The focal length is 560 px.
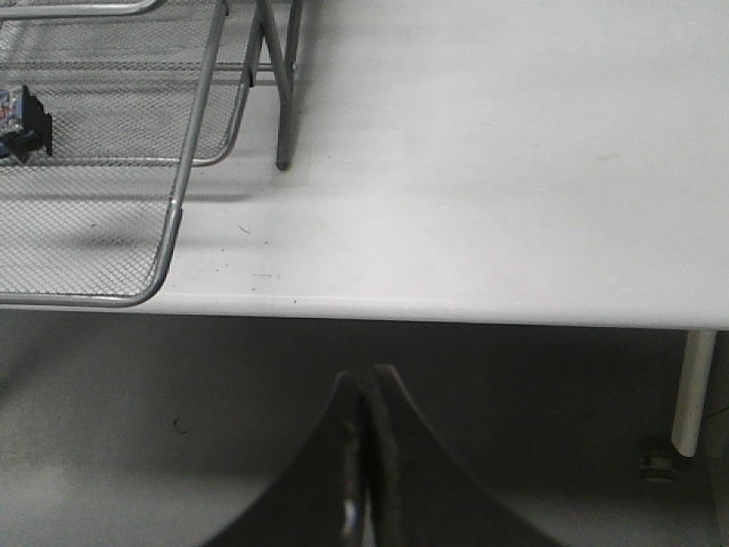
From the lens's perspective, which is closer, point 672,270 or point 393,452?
point 393,452

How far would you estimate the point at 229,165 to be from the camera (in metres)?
0.445

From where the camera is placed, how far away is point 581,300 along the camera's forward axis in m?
0.371

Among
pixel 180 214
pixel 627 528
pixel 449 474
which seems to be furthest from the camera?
pixel 627 528

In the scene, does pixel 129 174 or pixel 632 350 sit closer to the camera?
pixel 129 174

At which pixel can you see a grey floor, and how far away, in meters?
(137, 410), 1.124 meters

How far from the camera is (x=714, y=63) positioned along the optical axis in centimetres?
44.6

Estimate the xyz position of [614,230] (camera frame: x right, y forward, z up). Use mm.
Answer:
(175, 391, 20)

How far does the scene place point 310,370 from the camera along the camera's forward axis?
103.7 centimetres

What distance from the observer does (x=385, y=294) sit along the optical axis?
1.264 ft

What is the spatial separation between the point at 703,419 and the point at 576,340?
211 millimetres

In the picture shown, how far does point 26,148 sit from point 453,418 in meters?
0.816

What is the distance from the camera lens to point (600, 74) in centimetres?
45.1

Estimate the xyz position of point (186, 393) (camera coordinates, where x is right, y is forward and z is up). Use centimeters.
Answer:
(-34.7, 112.1, -26.5)

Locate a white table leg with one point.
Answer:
(694, 391)

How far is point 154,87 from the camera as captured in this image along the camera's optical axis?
477mm

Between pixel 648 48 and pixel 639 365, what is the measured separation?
26.74 inches

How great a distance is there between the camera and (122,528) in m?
1.054

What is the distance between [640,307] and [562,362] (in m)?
0.662
